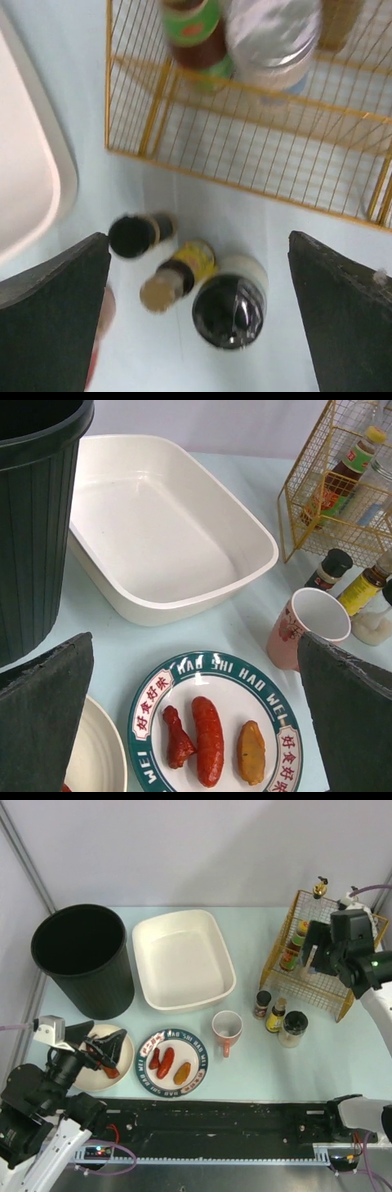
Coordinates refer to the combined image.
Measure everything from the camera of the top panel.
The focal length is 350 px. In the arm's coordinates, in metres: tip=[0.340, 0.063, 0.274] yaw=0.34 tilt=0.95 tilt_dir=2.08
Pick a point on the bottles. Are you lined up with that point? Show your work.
Bottles: at (230, 301)
Where the gripper would land, going straight down: (252, 221)
Error right in the picture ≈ -0.009 m
Error up in the picture ≈ -0.064 m
Picture right, in the arm's axes = (cos(yaw), sin(yaw)) = (cos(0.34), sin(0.34)) = (0.943, 0.333)
Picture up, in the arm's axes = (-sin(yaw), cos(yaw)) = (-0.333, 0.943)
Move = error right × picture right + error up × picture up = -0.009 × (0.943, 0.333) + (-0.064) × (-0.333, 0.943) = (0.013, -0.063) m
Goal = tip + move = (0.340, 0.063) + (0.013, -0.063) = (0.353, 0.000) m
Length of the move = √(0.013² + (-0.063)²) = 0.064 m
Lined up (within 0.02 m)? 0.064 ≥ 0.02, so no
